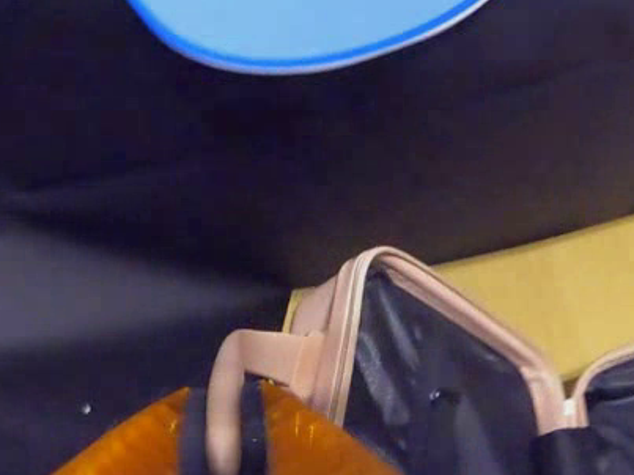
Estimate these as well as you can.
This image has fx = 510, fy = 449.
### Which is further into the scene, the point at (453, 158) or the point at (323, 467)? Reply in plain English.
The point at (453, 158) is further away.

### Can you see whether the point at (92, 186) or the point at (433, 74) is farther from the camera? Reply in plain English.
It would be the point at (92, 186).

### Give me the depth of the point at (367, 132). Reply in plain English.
Depth: 383 millimeters.

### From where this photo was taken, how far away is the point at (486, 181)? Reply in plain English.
449 millimeters, roughly.

